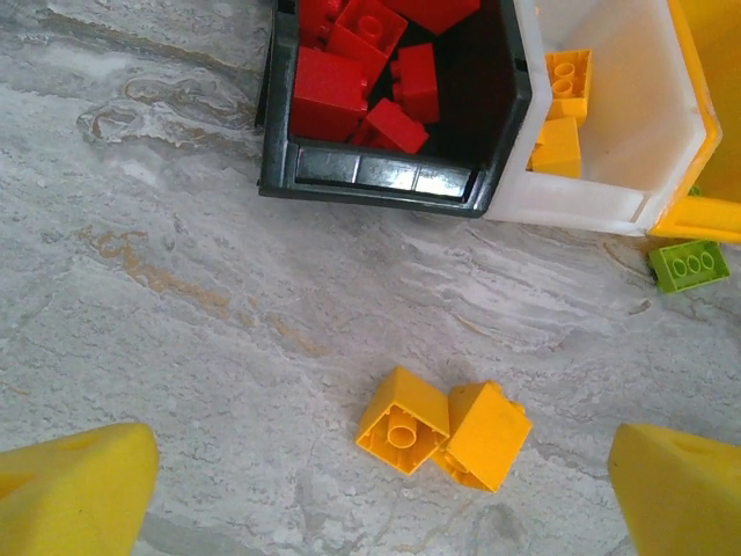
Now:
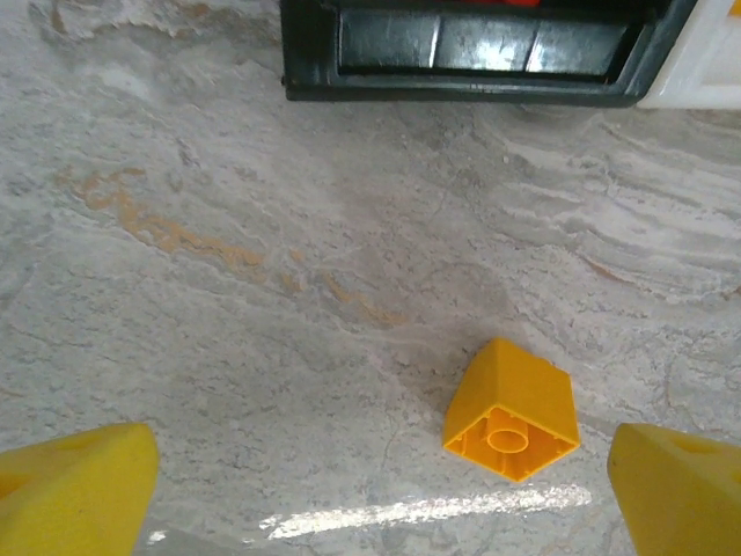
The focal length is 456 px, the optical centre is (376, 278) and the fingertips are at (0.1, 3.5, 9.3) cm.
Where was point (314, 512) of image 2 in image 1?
[253, 498]
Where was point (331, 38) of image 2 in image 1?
[292, 161]
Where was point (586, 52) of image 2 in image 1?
[448, 183]
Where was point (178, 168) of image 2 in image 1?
[172, 234]
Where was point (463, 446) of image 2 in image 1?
[370, 441]
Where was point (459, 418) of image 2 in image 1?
[367, 421]
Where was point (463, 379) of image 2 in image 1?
[370, 398]
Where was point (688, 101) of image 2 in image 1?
[512, 217]
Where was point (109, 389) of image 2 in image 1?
[99, 392]
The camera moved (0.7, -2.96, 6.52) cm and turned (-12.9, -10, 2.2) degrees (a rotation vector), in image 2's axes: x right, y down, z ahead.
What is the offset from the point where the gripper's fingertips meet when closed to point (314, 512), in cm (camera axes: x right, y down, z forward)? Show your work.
Same point in image 1: (253, 498)
Lens distortion: small
Without the rotation = (253, 498) rotated by (12.9, 10, -2.2) degrees = (347, 380)
Shift in y = 380 - 512 = -132 px
Pixels from centre = 380 - 278 = 102 px
Depth = (focal length * move down - pixels from centre * move ahead) / shift = (456 * (-2.96) - 102 * 6.52) / (-132) = (-1349.76 - 665.04) / (-132) = -2014.8 / (-132) = 15.3 cm
Right of the camera = (x - centre x) * depth / focal length = (314 - 376) * 15.3 / 456 = -2.1 cm
Down from the camera = (y - centre y) * depth / focal length = (512 - 278) * 15.3 / 456 = 7.9 cm
From the fingertips = (right, down, depth) - fingertips = (-2.1, 7.9, 15.3) - (0.1, 3.5, 9.3) = (-2.2, 4.4, 6.0) cm
Between the fingers? no
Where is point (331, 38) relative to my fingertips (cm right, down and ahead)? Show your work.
Same point in image 1: (292, 161)
Lens distortion: small
Without the rotation = (292, 161) rotated by (12.9, 10, -2.2) degrees = (362, 48)
Shift in x = 362 - 331 = 31 px
Pixels from centre = 362 - 376 = -14 px
Depth = (focal length * move right - pixels from centre * move ahead) / shift = (456 * 0.7 - (-14) * 6.52) / 31 = (319.2 - (-91.28)) / 31 = 410.48 / 31 = 13.2 cm
Right of the camera = (x - centre x) * depth / focal length = (331 - 376) * 13.2 / 456 = -1.3 cm
Down from the camera = (y - centre y) * depth / focal length = (38 - 278) * 13.2 / 456 = -6.9 cm
From the fingertips = (right, down, depth) - fingertips = (-1.3, -6.9, 13.2) - (0.1, 3.5, 9.3) = (-1.4, -10.4, 3.9) cm
Between the fingers? no
